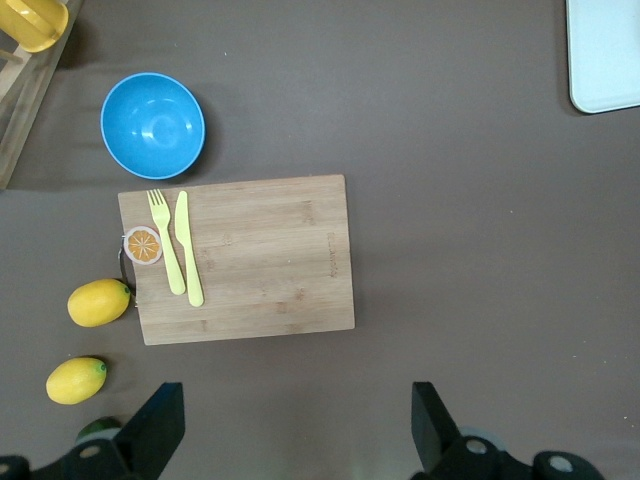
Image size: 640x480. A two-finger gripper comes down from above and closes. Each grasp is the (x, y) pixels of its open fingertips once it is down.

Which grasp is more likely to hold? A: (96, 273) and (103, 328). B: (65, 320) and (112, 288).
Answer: A

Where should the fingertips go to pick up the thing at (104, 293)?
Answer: [[85, 276], [120, 323]]

